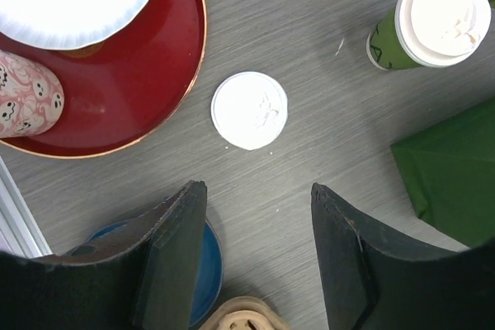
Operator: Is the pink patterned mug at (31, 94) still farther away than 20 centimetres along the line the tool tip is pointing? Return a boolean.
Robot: false
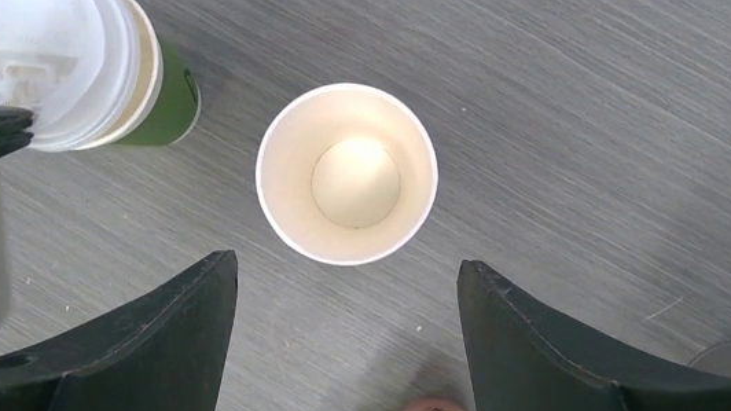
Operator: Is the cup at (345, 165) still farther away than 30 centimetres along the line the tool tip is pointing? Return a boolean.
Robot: false
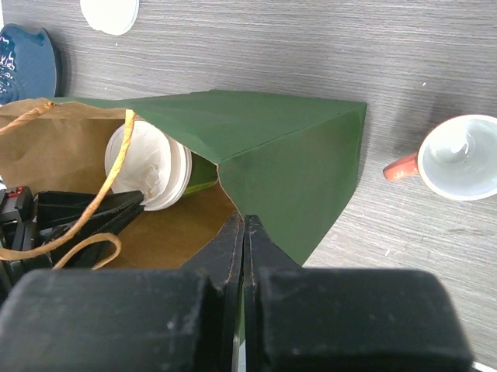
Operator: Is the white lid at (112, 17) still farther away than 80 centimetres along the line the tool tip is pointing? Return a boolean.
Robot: false
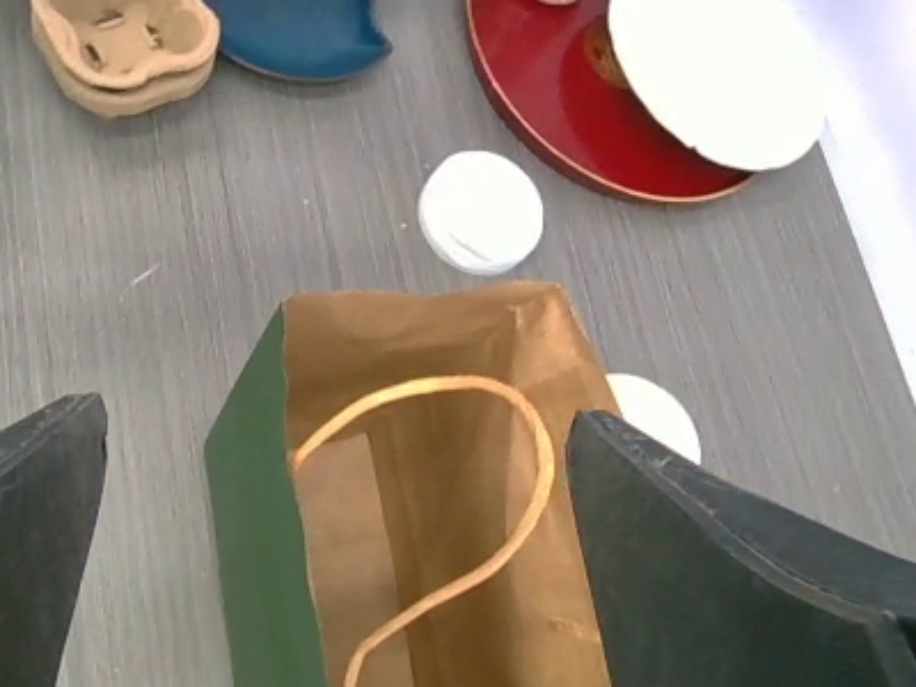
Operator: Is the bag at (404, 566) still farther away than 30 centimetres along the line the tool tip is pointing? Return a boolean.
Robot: false
